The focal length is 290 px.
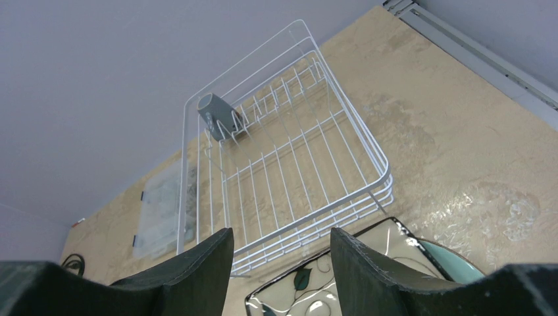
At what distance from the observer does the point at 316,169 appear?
486 millimetres

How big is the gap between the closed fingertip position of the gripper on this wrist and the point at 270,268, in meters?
0.323

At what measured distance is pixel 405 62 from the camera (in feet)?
1.647

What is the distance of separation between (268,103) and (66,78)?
43.6 centimetres

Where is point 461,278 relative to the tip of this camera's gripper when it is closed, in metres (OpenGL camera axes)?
(0.176, -0.078, -0.130)

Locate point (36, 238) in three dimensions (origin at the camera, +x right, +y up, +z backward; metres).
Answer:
(-0.733, -0.228, -0.834)

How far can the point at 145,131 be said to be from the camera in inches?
29.05

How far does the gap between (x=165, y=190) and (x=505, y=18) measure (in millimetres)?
695

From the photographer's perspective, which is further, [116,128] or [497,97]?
[116,128]

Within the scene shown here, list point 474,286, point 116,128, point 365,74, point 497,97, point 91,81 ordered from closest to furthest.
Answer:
point 474,286, point 497,97, point 365,74, point 91,81, point 116,128

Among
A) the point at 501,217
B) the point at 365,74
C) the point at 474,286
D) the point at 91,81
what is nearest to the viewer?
the point at 474,286

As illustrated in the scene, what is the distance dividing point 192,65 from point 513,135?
0.602m

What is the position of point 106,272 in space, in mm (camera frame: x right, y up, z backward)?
(-424, -264, -675)

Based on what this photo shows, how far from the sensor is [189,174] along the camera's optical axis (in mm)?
685

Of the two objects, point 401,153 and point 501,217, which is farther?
point 401,153

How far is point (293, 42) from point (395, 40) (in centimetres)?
22.7

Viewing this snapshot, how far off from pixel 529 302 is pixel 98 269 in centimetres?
86.8

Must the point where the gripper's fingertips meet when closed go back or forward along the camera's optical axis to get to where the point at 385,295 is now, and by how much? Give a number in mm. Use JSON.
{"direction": "back", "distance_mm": 76}

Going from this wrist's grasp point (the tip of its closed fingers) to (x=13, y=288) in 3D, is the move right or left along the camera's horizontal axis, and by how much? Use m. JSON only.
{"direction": "left", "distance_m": 0.028}

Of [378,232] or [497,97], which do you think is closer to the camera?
[378,232]

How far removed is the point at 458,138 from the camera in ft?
1.260

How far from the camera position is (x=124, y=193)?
32.69 inches

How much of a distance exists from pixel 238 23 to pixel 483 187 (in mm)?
536

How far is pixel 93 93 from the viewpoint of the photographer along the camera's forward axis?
2.099 ft

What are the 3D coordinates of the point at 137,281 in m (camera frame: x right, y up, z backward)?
(-0.037, -0.030, -0.072)

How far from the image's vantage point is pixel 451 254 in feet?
0.960

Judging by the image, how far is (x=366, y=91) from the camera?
0.517 meters
